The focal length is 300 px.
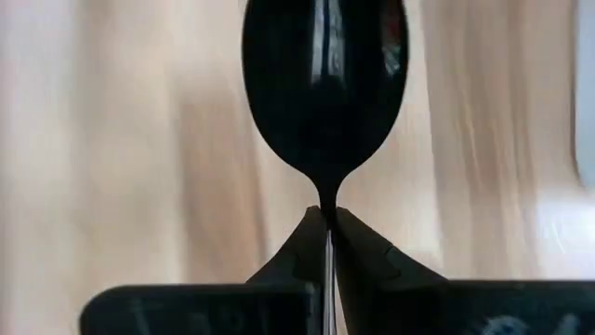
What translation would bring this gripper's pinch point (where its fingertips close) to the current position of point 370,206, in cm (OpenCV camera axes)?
(2.3, 0.1, 4.4)

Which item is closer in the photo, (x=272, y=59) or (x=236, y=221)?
(x=272, y=59)

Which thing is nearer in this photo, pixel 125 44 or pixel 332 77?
pixel 332 77

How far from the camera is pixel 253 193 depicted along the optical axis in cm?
15.1

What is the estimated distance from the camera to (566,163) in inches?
6.15

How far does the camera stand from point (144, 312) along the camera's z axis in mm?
36

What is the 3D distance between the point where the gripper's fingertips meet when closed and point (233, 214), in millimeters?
62

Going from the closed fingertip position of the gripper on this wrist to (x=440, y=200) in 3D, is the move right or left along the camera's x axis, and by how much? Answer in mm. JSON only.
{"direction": "right", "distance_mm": 59}

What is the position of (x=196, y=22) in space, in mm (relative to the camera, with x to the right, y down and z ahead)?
(-52, -71, 147)

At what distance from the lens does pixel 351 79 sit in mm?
90

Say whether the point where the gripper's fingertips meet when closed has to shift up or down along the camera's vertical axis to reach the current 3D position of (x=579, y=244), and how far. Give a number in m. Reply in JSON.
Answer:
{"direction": "down", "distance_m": 0.022}

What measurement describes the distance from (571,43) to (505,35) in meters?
0.04

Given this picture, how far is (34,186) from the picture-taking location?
0.15 metres

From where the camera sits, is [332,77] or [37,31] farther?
[37,31]

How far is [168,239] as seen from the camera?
0.492ft

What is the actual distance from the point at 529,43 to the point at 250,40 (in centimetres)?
14.9

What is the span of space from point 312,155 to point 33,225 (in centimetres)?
14.8

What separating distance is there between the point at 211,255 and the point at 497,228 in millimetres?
148

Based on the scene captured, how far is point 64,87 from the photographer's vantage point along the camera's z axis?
0.15 m

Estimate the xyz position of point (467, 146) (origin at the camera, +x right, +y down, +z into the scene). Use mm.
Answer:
(84, -11, 154)

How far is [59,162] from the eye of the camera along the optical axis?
147 mm

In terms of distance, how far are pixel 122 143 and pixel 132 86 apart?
1.13 inches

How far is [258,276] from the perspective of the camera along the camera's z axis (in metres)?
0.06

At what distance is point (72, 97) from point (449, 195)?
0.638ft

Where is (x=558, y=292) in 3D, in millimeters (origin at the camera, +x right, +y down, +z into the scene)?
(30, 15, 35)
